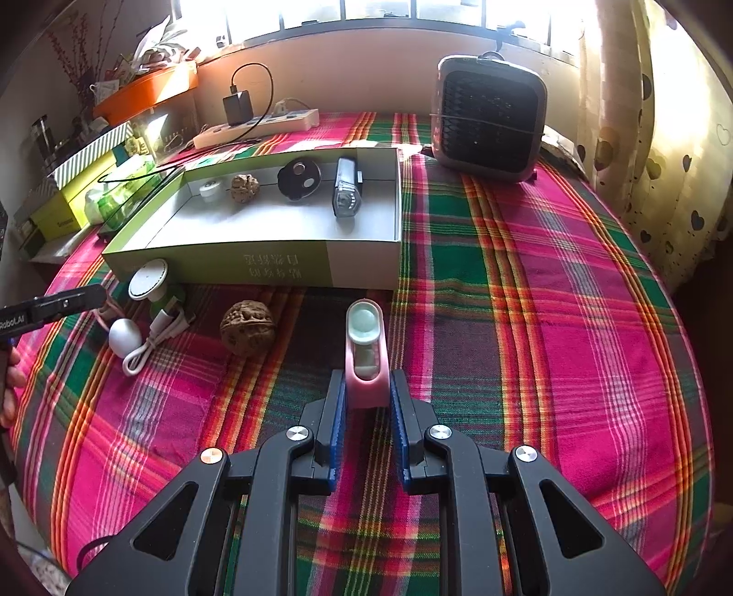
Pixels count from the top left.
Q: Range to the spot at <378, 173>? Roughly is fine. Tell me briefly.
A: Somewhere near 25 centimetres.
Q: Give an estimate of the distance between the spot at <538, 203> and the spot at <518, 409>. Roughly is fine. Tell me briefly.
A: I get 22 centimetres.
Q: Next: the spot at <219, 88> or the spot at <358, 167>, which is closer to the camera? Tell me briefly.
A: Closer: the spot at <358, 167>
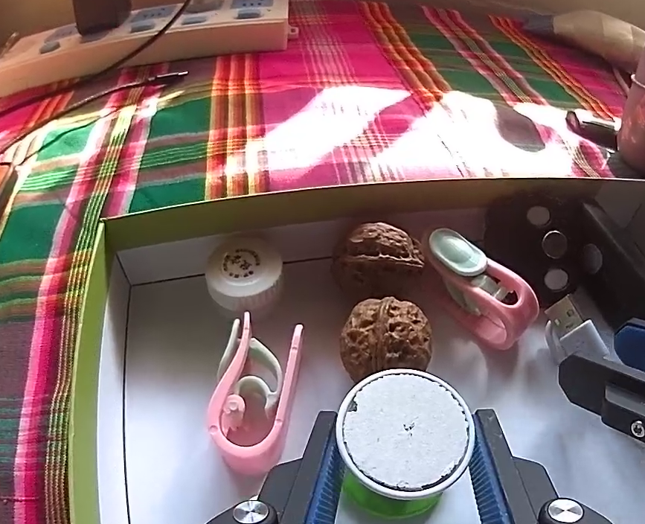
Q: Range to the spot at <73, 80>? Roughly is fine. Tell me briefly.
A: Somewhere near 30 centimetres.
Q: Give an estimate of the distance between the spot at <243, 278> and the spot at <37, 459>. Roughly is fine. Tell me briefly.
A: I get 10 centimetres.
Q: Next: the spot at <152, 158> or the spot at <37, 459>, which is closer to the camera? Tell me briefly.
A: Closer: the spot at <37, 459>
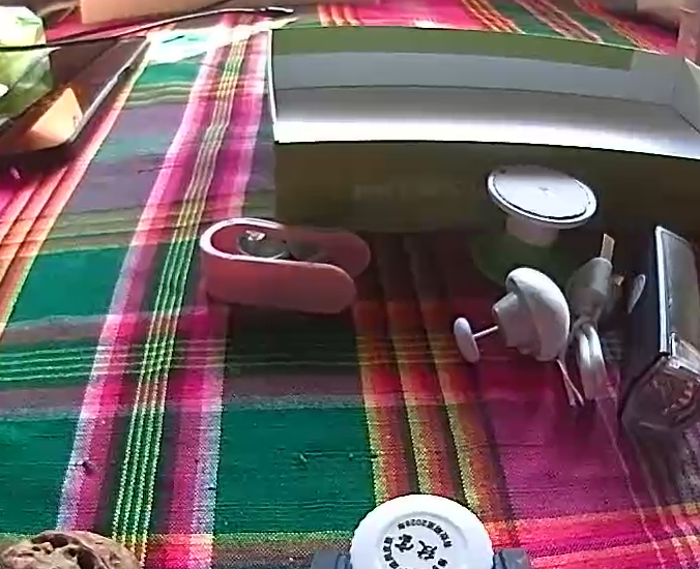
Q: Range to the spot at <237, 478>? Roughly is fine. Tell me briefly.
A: Somewhere near 14 centimetres.
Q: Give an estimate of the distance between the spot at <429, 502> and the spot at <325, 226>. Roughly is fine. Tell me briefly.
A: I get 11 centimetres.
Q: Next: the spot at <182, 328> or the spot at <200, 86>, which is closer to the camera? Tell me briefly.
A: Closer: the spot at <182, 328>
